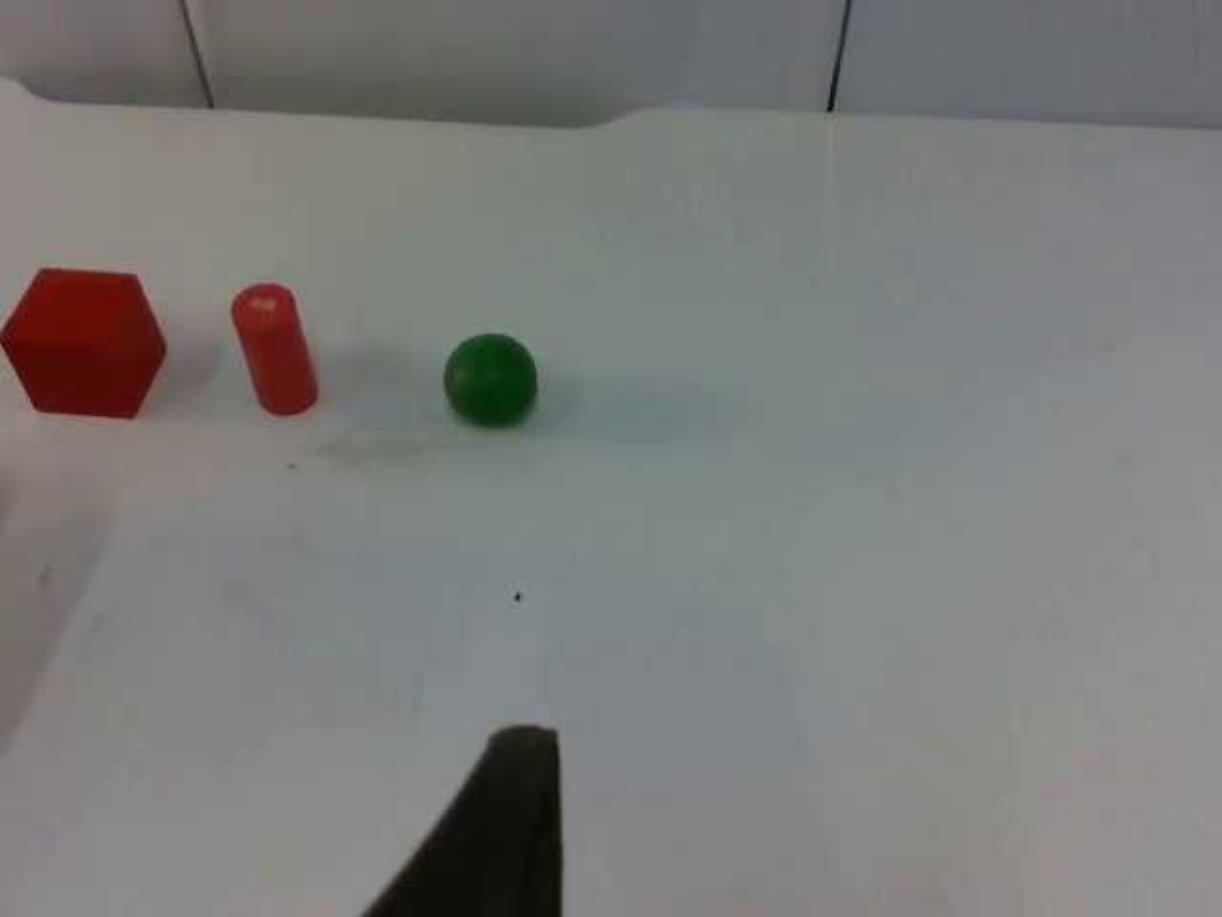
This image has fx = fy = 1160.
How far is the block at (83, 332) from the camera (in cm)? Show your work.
Actual span ≈ 6.7 cm
Edges: (78, 413), (88, 272)
Apparent span = √((88 − 78)² + (413 − 272)²) = 141 px
Depth = focal length × actual span / apparent span = 1160 × 6.7 / 141 = 55.1 cm
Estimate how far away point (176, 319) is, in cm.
60.7
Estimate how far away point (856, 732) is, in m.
0.458
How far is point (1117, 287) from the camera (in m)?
0.631
